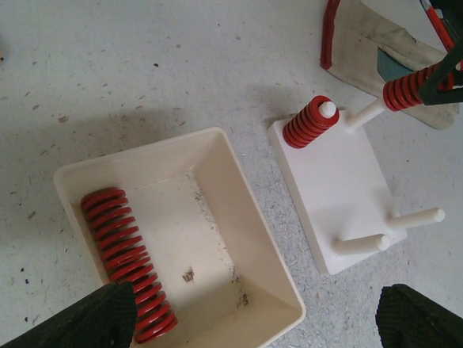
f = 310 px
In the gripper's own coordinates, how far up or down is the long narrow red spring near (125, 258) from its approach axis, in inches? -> down: 2.2 in
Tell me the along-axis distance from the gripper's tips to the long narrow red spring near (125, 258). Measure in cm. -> around 9.5 cm
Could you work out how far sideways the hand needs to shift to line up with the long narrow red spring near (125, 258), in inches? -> left: 3.6 in
